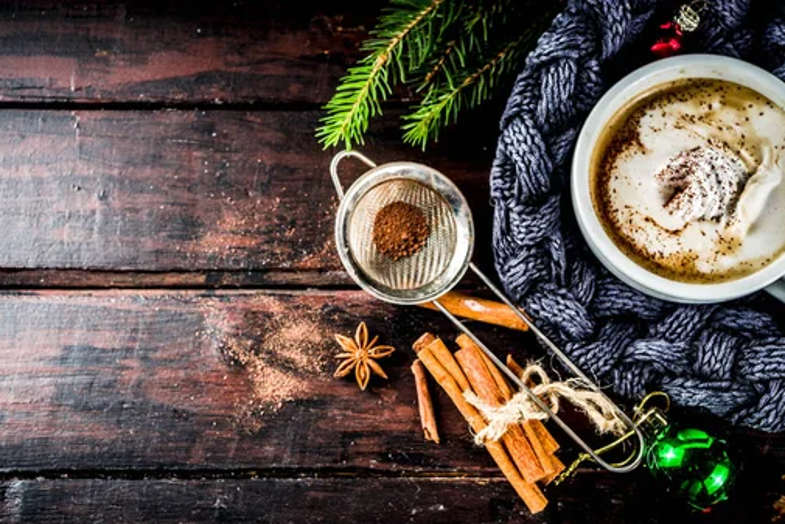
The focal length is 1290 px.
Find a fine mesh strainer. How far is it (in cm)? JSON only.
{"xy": [432, 260], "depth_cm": 55.5}
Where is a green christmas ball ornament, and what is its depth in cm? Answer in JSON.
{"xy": [675, 456], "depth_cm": 52.9}
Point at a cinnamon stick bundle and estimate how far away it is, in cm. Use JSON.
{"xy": [476, 420], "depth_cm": 55.5}
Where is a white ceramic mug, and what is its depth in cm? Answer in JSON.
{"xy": [771, 275], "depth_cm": 50.7}
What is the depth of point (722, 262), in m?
0.519
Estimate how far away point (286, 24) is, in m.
0.566
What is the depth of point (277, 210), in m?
0.566
